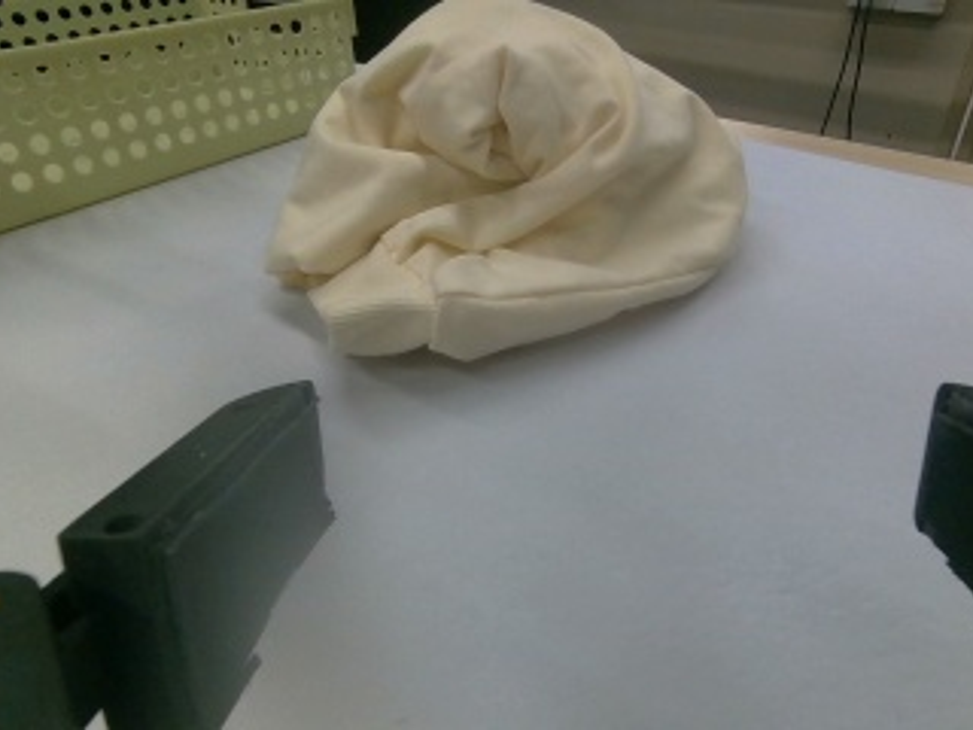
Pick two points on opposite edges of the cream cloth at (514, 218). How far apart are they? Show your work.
True size ~ 13.8 cm
Edges: (375, 60), (602, 318)
Size in the image = sqrt((602 - 375)**2 + (318 - 60)**2) = 344 px
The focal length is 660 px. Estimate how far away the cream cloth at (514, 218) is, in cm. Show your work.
Depth = focal length * true size / size in the image = 660 * 13.8 / 344 = 26.5 cm
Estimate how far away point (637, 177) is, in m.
0.259
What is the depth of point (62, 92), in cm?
33.5
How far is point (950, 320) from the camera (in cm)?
26.4
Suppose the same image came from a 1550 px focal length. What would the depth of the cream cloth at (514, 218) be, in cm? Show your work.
Depth = focal length * true size / size in the image = 1550 * 13.8 / 344 = 62.2 cm
